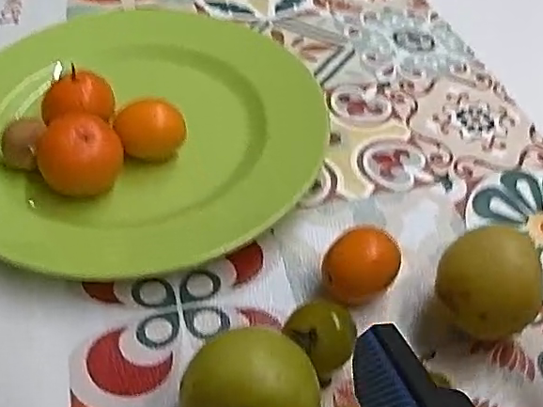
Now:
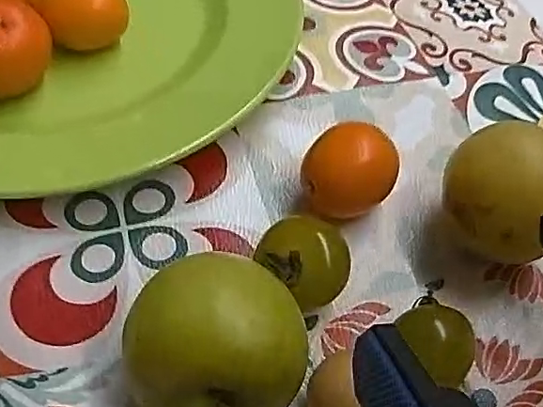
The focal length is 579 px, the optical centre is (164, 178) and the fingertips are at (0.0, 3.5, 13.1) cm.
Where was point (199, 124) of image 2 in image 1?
[242, 223]
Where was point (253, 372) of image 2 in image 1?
out of view
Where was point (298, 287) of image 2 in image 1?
[314, 353]
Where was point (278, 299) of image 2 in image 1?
[298, 360]
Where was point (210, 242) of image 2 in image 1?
[248, 319]
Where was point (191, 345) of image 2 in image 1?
[229, 391]
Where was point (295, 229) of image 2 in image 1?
[315, 310]
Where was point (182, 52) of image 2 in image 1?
[229, 163]
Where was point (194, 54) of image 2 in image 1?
[239, 166]
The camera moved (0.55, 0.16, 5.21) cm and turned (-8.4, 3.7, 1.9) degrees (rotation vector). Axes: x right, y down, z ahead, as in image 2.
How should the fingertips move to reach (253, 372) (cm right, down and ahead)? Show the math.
In image 1: out of view, so can't triangulate
Depth by eye: about 13.0 cm
Right of the camera: about 2.1 cm
Down from the camera: about 4.6 cm
From the fingertips = (right, down, depth) - fingertips = (2.1, 4.6, 13.0) - (0.0, 3.5, 13.1) = (2.1, 1.1, -0.1) cm
Between the fingers? maybe
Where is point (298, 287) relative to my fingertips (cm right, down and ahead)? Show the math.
In image 1: (314, 353)
Lens distortion: too large to triangulate
Depth by eye: about 16.3 cm
Right of the camera: about 3.9 cm
Down from the camera: about 3.2 cm
From the fingertips = (right, down, depth) - fingertips = (3.9, 3.2, 16.3) - (0.0, 3.5, 13.1) = (3.9, -0.3, 3.2) cm
Between the fingers? no
